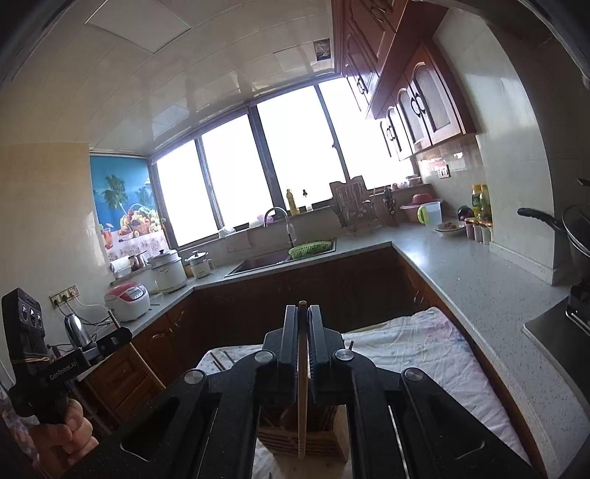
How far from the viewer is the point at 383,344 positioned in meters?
0.521

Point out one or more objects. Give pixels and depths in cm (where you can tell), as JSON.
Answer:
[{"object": "pan", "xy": [575, 228]}, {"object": "cloth", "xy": [424, 350], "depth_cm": 44.1}, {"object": "grey countertop", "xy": [461, 280], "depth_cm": 57.3}, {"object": "green basket", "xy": [310, 250], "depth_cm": 145.2}, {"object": "sink", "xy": [258, 263]}, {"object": "rice cooker", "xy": [127, 300], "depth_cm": 102.4}]

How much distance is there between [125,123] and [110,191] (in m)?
0.640

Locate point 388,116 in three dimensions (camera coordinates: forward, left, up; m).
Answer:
(1.291, -0.618, 0.952)

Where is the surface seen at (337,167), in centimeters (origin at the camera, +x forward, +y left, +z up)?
(189.2, -33.9, 74.8)

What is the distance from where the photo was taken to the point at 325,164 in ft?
6.238

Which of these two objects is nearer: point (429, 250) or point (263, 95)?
point (429, 250)

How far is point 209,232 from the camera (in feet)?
7.291

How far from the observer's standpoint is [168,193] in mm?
2188

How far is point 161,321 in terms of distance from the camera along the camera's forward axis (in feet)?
3.821

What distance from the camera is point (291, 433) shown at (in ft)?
0.798

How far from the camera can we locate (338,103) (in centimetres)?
173.6

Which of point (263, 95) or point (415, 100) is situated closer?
point (415, 100)

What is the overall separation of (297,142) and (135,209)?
1.719 m

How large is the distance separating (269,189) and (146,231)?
1330 mm

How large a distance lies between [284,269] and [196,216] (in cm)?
136.9

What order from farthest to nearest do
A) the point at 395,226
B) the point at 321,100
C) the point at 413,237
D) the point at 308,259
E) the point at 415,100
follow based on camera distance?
the point at 321,100 > the point at 395,226 > the point at 308,259 > the point at 413,237 > the point at 415,100

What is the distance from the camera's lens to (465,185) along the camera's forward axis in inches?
41.28
